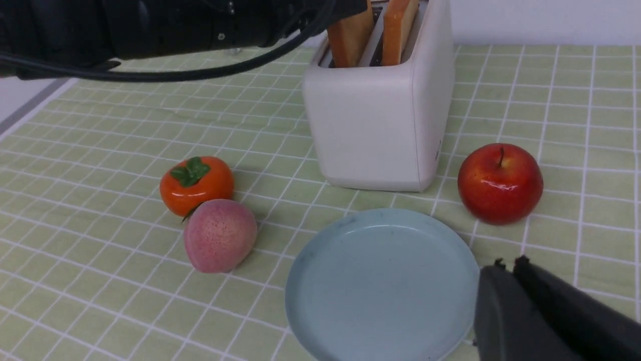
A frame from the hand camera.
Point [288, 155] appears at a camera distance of 64.1 cm.
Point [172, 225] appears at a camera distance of 59.7 cm.
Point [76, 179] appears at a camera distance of 74.1 cm.
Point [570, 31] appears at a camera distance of 66.1 cm.
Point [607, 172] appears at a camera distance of 48.2 cm.
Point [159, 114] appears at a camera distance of 82.7 cm.
